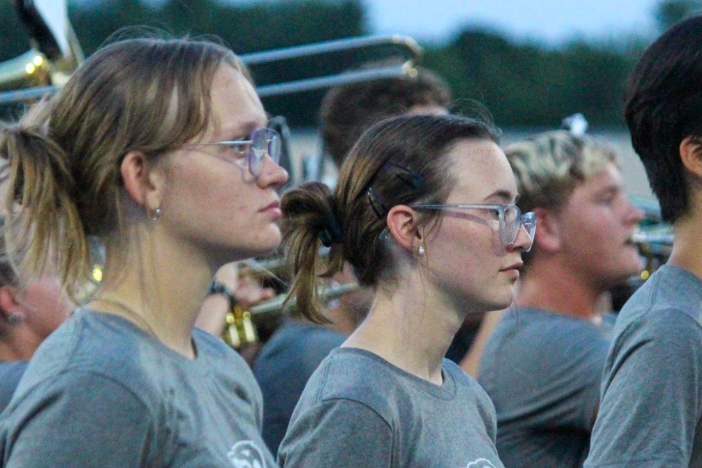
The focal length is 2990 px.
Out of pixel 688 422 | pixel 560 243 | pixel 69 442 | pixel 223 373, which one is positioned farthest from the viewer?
pixel 560 243

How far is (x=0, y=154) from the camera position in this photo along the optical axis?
4.54 m

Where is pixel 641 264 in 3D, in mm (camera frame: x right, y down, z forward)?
(833, 88, 8567)

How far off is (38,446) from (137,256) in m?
0.59

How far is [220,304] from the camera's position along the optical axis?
24.9 feet

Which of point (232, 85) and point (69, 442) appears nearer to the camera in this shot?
point (69, 442)

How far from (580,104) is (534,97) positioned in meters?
1.16

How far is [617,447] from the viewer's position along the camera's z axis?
17.0 feet

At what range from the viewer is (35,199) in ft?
13.7

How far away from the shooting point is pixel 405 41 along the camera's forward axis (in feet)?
35.0

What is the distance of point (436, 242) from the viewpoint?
217 inches

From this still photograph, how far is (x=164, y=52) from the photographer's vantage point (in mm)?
4323

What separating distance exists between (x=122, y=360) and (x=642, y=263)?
202 inches

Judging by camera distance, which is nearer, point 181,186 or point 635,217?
point 181,186

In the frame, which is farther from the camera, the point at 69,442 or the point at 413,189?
the point at 413,189

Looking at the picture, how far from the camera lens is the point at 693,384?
516 cm

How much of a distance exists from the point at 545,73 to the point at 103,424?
4402 centimetres

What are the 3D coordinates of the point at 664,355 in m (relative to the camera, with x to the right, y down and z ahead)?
(0.55, 0.21, 5.20)

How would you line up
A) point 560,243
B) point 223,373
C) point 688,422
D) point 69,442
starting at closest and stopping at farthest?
point 69,442 → point 223,373 → point 688,422 → point 560,243

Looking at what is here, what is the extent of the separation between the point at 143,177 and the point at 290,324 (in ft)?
15.1

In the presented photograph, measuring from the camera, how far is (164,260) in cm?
420

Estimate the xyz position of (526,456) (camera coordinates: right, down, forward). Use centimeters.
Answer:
(44, 56, 751)

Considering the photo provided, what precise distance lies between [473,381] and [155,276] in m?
1.62
